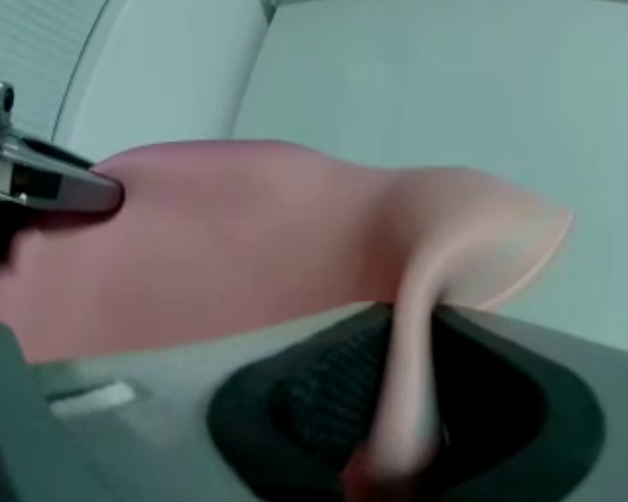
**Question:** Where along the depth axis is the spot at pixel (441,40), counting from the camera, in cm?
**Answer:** 49.1 centimeters.

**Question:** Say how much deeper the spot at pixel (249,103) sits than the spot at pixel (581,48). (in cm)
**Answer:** 46.8 centimeters.

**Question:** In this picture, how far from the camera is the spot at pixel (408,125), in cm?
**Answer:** 55.0 centimeters.

